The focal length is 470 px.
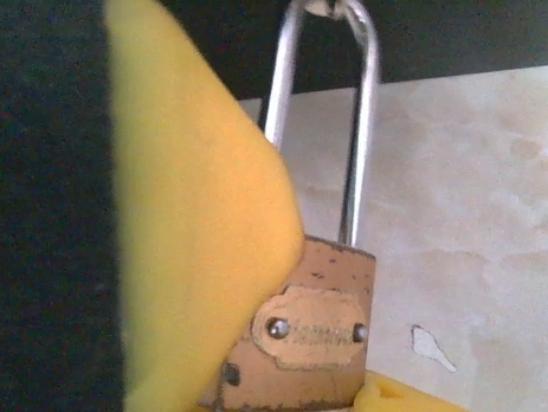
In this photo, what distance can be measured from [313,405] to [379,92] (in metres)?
0.101

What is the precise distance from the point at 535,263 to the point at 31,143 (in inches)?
5.49

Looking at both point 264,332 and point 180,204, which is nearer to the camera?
point 180,204

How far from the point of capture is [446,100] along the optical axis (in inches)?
5.56

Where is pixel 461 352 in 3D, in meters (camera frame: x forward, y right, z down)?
(0.127, 0.053, 0.041)

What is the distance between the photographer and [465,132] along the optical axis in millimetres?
139

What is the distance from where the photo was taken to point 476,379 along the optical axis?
125mm

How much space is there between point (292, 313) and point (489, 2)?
0.299 feet

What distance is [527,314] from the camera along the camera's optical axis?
0.129 m

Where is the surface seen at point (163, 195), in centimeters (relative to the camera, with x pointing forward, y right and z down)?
(3.6, -0.8, -0.1)

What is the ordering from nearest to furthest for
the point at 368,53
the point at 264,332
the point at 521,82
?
the point at 264,332 → the point at 368,53 → the point at 521,82

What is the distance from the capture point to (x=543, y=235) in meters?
0.134

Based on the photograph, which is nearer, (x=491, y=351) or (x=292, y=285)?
(x=292, y=285)

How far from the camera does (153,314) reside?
3.6 centimetres

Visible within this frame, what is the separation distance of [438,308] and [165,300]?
0.360ft

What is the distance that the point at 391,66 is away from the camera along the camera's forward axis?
0.132m

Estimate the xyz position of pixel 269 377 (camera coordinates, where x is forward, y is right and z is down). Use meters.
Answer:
(0.063, -0.001, 0.023)

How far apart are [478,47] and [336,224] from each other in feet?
0.208

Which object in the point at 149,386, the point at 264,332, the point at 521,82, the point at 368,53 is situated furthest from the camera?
the point at 521,82

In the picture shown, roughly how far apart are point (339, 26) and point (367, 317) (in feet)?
0.232

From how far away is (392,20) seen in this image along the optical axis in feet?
0.366

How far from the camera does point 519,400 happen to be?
124 millimetres

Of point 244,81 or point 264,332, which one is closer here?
point 264,332
